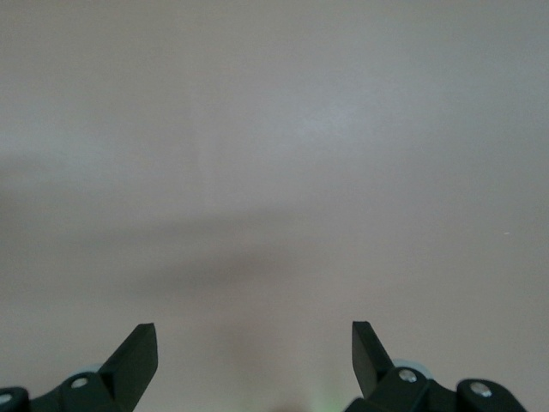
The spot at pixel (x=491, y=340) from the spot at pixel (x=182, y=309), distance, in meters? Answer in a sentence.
The distance from the spot at pixel (x=491, y=340) to the spot at pixel (x=182, y=309) is 0.636m.
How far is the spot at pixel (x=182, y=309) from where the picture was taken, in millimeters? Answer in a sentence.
Along the camera's viewing axis, the spot at pixel (x=182, y=309) is 684mm out.
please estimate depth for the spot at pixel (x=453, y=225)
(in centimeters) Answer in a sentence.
In this image, the depth of the spot at pixel (x=453, y=225) is roughly 63.2cm.
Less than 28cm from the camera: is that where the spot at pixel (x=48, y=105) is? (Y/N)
N.
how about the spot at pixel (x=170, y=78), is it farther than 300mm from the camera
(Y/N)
Y.
